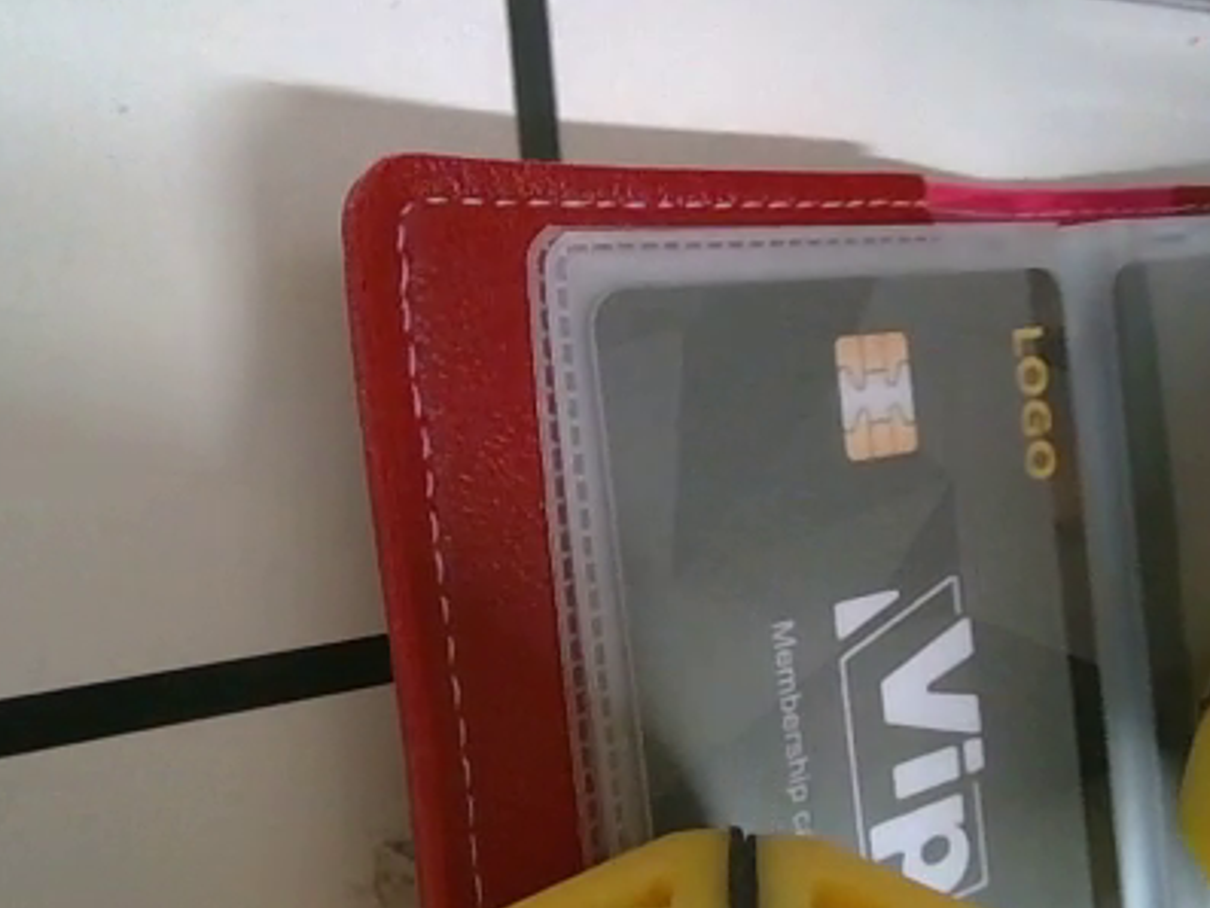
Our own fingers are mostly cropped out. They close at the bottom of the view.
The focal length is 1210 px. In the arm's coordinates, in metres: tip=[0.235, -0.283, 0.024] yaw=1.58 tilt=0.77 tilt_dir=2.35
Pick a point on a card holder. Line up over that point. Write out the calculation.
Card holder: at (412, 513)
Where the gripper would land: (632, 845)
Offset right in the picture ≈ -0.024 m
Offset up in the picture ≈ 0.030 m
Picture right, in the arm's axes = (cos(yaw), sin(yaw)) = (cos(1.58), sin(1.58)) = (-0.009, 1.000)
Picture up, in the arm's axes = (-sin(yaw), cos(yaw)) = (-1.000, -0.009)
Move = offset right × picture right + offset up × picture up = -0.024 × (-0.009, 1.000) + 0.030 × (-1.000, -0.009) = (-0.030, -0.024) m
Target = tip + move = (0.235, -0.283) + (-0.030, -0.024) = (0.205, -0.307) m
Distance to move = √((-0.030)² + (-0.024)²) = 0.038 m
Lined up to begin with (within 0.02 m)? 0.038 ≥ 0.02, so no
